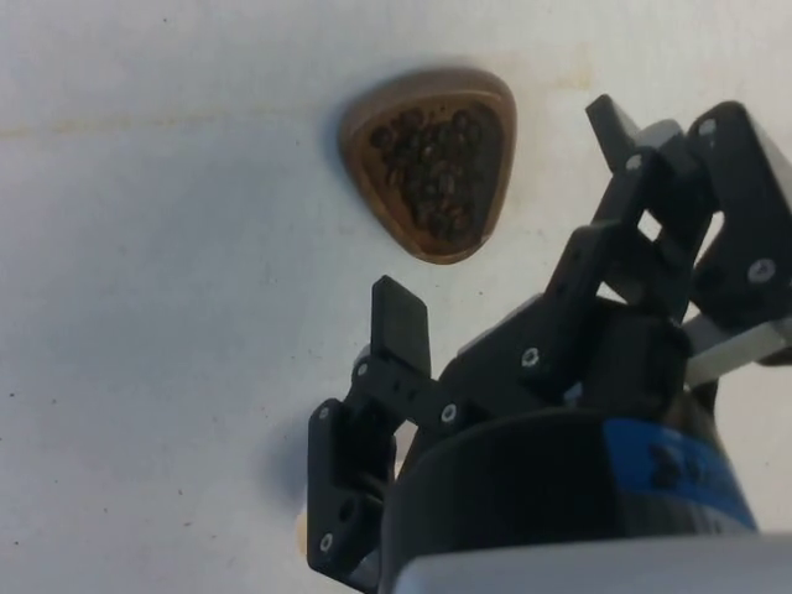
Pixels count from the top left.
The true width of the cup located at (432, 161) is 72 millimetres.
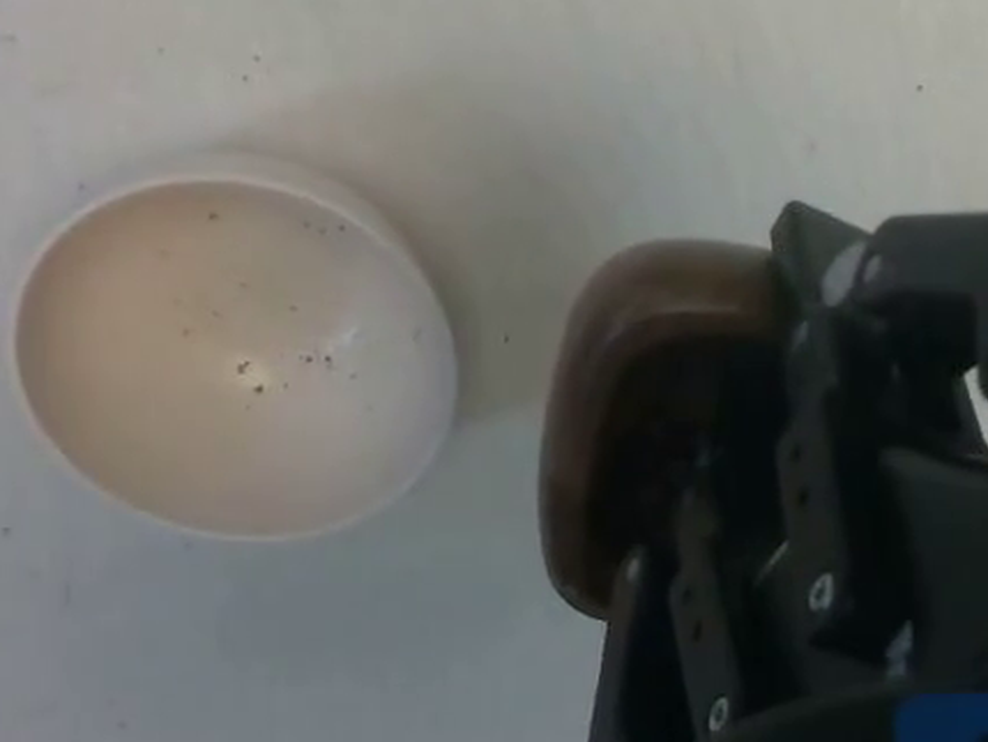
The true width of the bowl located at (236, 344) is 118 millimetres.
